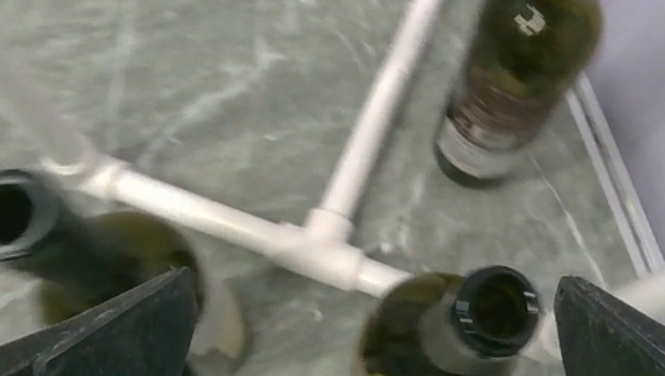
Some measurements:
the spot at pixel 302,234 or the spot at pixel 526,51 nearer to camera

The spot at pixel 526,51

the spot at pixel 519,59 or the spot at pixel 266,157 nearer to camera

The spot at pixel 519,59

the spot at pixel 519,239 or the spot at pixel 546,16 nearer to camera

The spot at pixel 546,16

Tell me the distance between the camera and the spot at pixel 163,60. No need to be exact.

Approximately 22 inches

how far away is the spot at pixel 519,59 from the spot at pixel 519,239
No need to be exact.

Approximately 8 inches

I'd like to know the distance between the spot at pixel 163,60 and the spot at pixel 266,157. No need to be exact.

Approximately 5 inches

